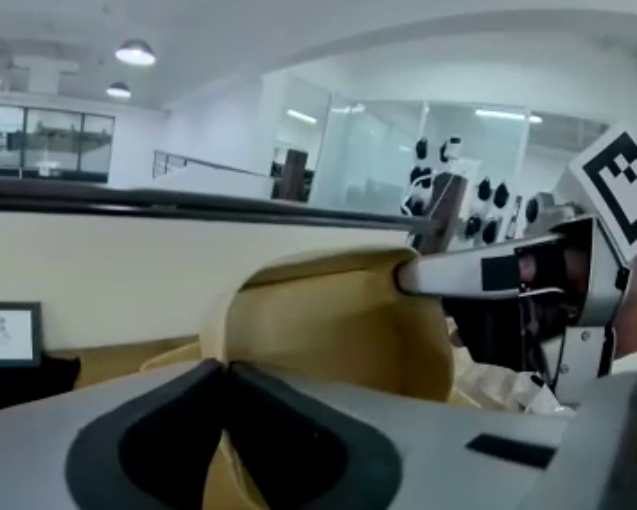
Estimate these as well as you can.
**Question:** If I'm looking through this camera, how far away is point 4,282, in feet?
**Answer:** 0.8 ft.

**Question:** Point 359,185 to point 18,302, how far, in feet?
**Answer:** 14.3 ft.

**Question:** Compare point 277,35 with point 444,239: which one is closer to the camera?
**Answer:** Point 444,239.

